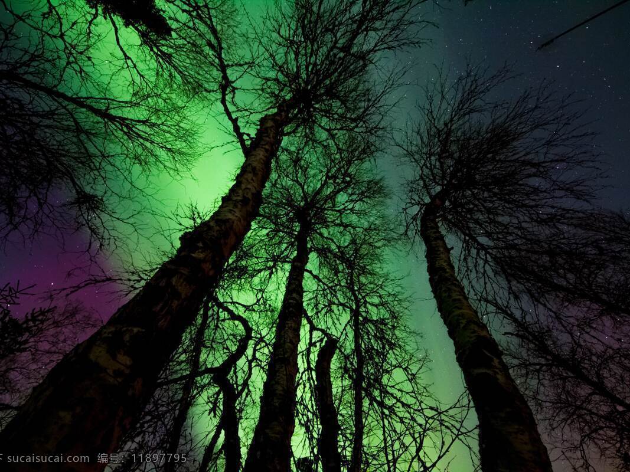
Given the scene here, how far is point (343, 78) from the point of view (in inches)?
200

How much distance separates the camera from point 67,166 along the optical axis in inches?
133

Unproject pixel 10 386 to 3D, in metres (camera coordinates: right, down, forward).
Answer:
(-8.34, 4.11, 6.25)

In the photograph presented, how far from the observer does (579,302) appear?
14.6 feet

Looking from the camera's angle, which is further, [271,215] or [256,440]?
[271,215]

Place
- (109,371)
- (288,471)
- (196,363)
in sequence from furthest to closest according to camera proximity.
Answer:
(196,363) > (288,471) > (109,371)

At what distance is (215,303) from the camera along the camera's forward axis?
3625 millimetres

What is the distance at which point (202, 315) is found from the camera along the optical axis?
3990mm

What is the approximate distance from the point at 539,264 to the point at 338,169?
4.23m

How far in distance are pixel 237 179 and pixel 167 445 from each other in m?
3.29

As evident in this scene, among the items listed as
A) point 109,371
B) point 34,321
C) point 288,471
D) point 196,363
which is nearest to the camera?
point 109,371

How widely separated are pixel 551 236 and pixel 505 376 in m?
3.32

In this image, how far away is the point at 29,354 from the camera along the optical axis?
7.06m

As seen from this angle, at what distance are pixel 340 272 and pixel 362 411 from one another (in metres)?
3.25

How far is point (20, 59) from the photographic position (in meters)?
2.50

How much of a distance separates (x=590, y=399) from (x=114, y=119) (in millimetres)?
9660

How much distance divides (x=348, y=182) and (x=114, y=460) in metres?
5.85

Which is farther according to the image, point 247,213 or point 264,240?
point 264,240

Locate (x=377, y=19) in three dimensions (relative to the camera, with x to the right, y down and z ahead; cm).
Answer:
(111, -393, 439)

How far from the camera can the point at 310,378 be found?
3447 millimetres

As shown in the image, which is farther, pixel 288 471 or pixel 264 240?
pixel 264 240

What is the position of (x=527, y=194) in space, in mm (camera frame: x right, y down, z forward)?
(3652, -709, 4284)

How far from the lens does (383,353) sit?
149 inches
